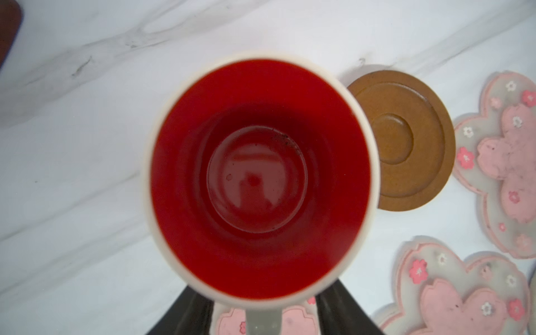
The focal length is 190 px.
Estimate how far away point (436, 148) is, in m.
0.157
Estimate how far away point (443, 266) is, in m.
0.157
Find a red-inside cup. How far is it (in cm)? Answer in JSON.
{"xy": [261, 175], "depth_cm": 14.1}
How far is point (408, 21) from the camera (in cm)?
17.8
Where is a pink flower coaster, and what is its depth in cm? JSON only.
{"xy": [481, 151], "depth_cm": 16.8}
